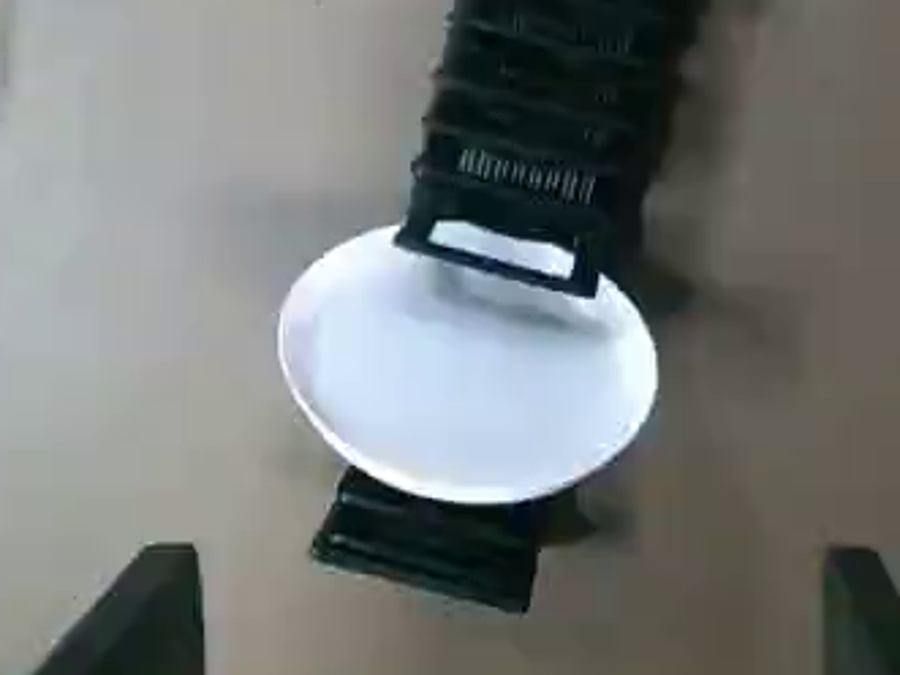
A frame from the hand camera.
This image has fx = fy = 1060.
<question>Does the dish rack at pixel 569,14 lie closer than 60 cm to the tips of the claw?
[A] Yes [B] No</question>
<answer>[A] Yes</answer>
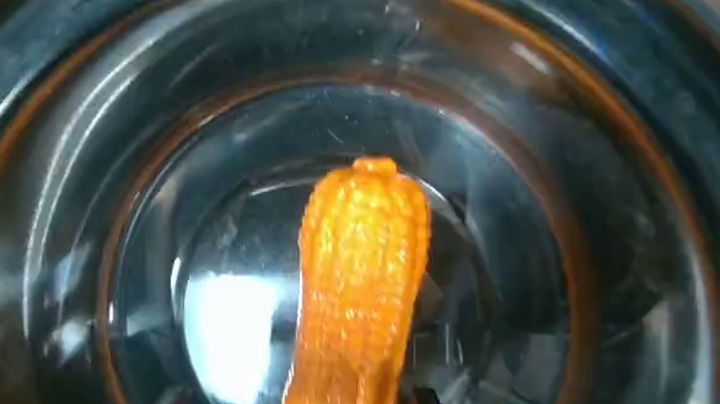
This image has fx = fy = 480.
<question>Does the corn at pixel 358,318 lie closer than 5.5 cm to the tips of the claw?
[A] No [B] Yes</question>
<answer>[B] Yes</answer>
